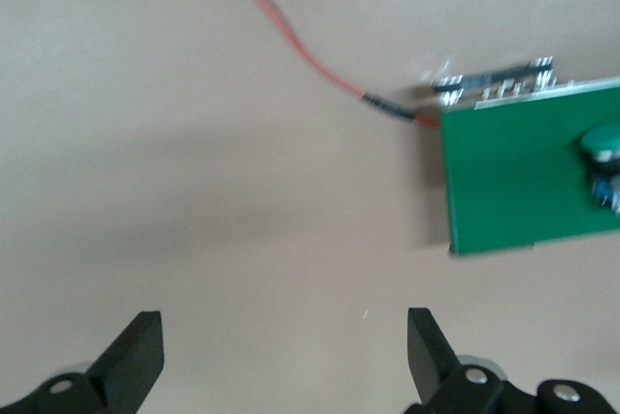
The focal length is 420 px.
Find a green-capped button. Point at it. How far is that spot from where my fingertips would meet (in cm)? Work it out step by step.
Where the fingertips would meet: pixel (287, 319), depth ≈ 16.4 cm
Green-capped button: pixel (609, 136), depth ≈ 38.3 cm
Forward = object depth - fingertip depth = 38.3 - 16.4 = 21.9 cm
Right of the fingertips ≈ 28.5 cm
Down from the fingertips ≈ -8.6 cm
Straight-line distance = sqrt(forward^2 + right^2 + down^2) = sqrt(21.9^2 + 28.5^2 + (-8.6)^2) = 37.0 cm
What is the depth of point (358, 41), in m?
0.430
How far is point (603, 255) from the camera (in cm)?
49.7
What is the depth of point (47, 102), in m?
0.446
